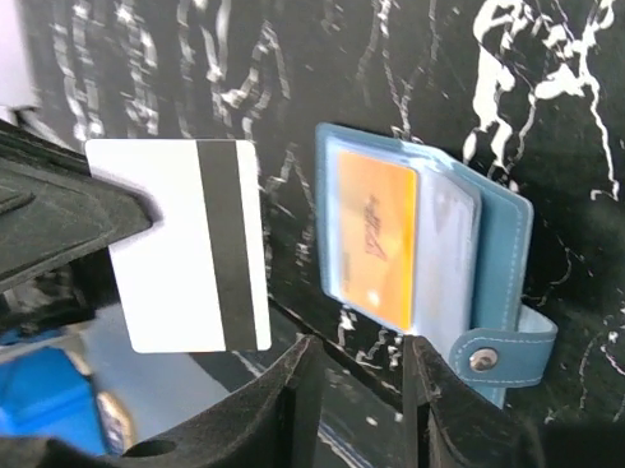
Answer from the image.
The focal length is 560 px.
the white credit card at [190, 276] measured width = 2.1 in
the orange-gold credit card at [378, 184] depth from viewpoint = 10.6 in
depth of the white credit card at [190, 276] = 7.9 in
